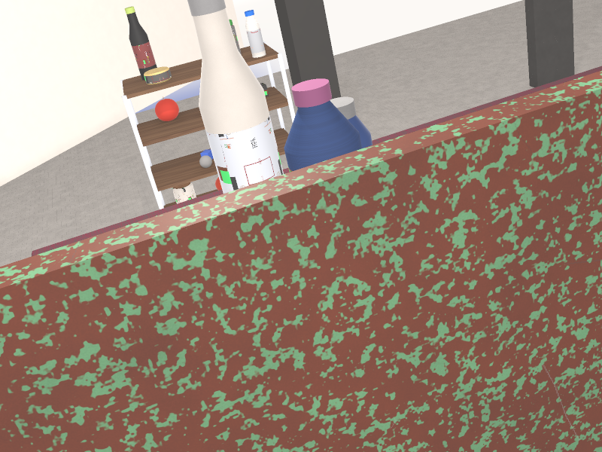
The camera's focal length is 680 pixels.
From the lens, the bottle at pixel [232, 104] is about 58.0 cm away.
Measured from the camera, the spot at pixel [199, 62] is 233.8 cm away.
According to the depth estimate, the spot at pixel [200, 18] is 56.4 cm from the camera.
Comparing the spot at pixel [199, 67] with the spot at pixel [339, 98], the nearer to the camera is the spot at pixel [339, 98].
